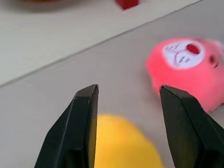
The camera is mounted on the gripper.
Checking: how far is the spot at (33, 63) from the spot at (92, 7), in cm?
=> approximately 14.1 centimeters
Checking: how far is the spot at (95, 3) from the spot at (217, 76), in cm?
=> approximately 24.3 centimeters
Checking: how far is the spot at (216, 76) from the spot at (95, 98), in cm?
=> approximately 14.0 centimeters
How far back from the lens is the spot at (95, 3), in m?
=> approximately 0.342 meters
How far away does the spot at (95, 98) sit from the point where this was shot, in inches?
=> approximately 3.5 inches
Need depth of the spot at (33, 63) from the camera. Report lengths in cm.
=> approximately 27.5 centimeters
